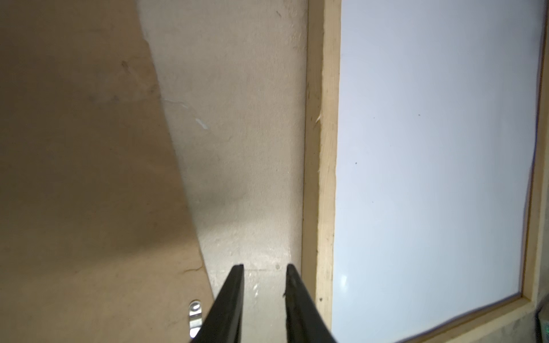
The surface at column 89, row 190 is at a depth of 11 cm.
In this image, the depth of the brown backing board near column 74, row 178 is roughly 11 cm.
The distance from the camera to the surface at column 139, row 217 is 12 cm.
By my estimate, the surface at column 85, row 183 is 11 cm from the camera.
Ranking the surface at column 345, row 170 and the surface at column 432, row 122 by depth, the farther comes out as the surface at column 432, row 122.
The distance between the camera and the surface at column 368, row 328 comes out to 18 cm.
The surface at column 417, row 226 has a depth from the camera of 19 cm.
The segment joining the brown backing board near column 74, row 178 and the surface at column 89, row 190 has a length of 1 cm.
